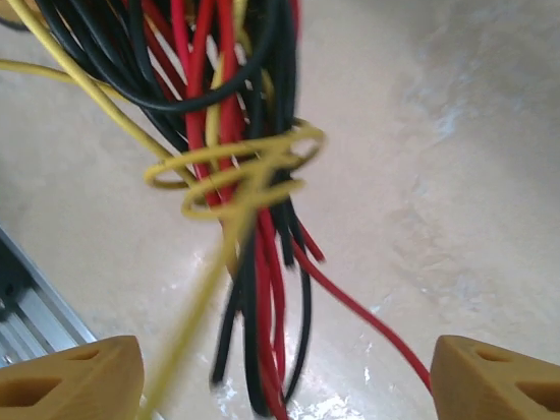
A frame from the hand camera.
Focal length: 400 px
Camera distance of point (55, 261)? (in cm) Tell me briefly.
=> Maybe 35.3cm.
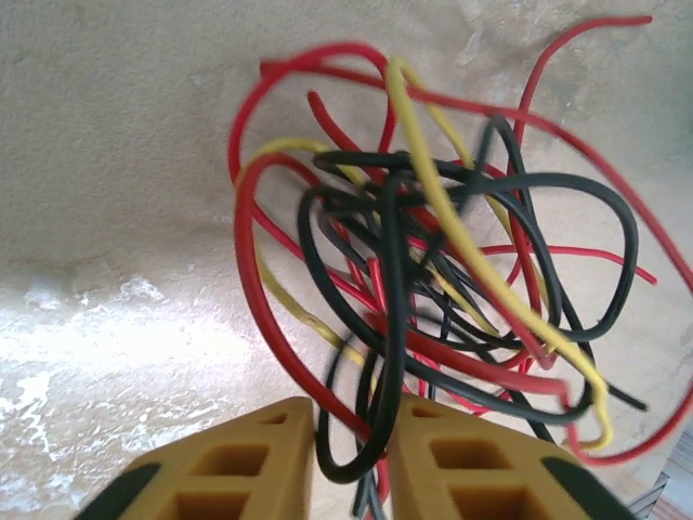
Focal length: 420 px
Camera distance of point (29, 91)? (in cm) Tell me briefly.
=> Maybe 8.5cm.
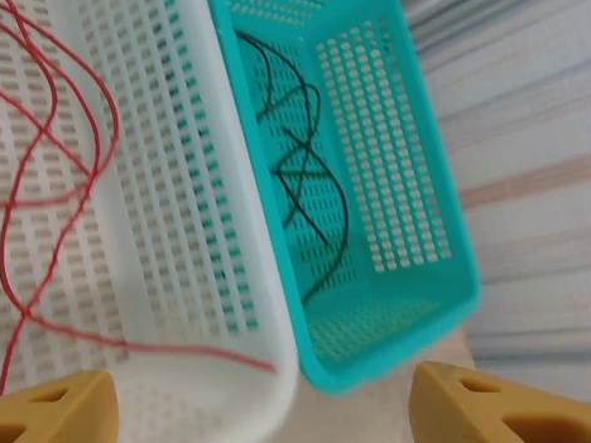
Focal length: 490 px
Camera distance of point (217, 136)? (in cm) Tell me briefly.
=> Maybe 28.2cm.
